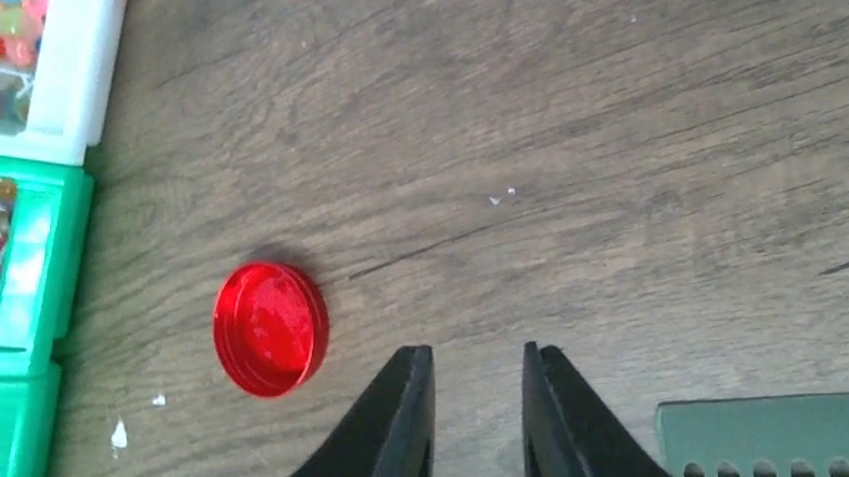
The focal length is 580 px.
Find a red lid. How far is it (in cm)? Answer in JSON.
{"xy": [270, 318], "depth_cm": 28.7}
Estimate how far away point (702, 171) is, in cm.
20.6
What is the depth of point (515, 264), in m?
0.235
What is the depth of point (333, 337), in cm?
27.1
